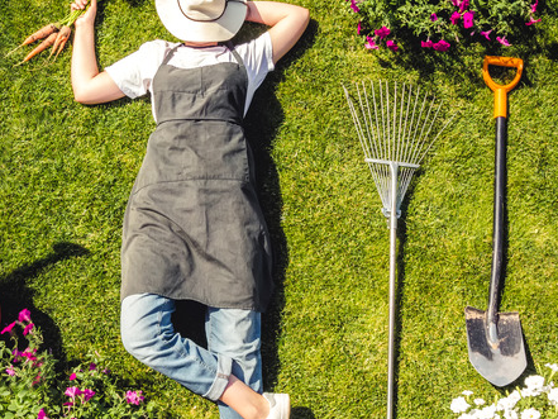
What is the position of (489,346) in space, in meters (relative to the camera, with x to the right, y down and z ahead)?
(1.52, 0.99, 5.57)

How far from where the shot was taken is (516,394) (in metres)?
4.69

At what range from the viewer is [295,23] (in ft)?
18.6

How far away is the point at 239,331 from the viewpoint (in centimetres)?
529

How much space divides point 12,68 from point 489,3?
12.0ft

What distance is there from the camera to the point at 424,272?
18.8 ft

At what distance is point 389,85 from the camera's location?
19.3 ft

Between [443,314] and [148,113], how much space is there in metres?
2.69

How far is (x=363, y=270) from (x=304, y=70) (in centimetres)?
159

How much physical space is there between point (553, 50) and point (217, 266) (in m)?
3.05

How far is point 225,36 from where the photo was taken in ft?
18.0

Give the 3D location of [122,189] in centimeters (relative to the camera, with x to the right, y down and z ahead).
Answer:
(-120, -15, 571)

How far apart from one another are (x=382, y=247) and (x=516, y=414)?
1.62 m

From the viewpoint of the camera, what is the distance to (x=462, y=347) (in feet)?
18.6

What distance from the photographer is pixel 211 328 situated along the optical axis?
17.8 feet

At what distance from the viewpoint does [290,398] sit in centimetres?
561

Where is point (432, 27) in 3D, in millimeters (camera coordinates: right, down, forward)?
(1141, -1361, 5657)

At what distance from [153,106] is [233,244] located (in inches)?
47.3
